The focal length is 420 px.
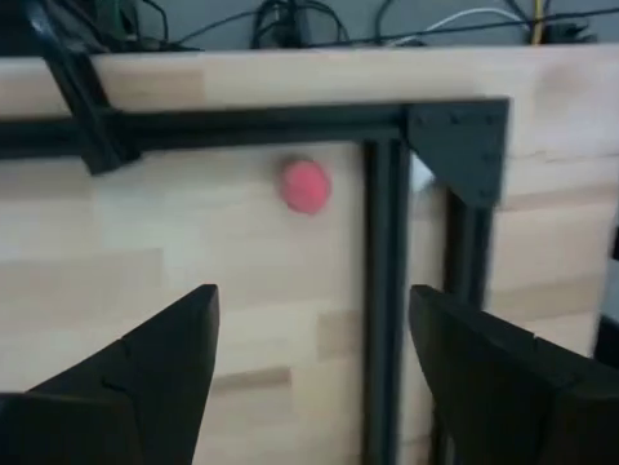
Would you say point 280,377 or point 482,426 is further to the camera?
point 280,377

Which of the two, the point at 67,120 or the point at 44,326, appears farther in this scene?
the point at 44,326

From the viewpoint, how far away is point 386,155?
0.233 m

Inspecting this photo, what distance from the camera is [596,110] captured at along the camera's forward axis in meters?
0.277

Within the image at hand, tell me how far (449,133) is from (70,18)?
195 mm

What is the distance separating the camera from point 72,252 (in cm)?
21.9

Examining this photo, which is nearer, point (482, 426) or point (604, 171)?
point (482, 426)

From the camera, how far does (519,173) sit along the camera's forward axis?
0.269m

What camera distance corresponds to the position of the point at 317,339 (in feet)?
0.896

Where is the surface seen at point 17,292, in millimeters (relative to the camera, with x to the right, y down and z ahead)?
(-159, 33, 217)

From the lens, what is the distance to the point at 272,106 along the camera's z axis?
215 millimetres

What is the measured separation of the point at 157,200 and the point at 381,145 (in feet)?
0.410

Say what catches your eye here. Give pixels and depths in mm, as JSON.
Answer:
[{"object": "small red ball", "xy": [306, 184], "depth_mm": 219}]

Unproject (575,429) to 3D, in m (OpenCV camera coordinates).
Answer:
(0.036, 0.027, 0.058)

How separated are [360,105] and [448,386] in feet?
0.536

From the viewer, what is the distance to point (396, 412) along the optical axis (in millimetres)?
283

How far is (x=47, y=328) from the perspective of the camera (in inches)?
8.90

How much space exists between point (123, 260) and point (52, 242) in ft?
0.122
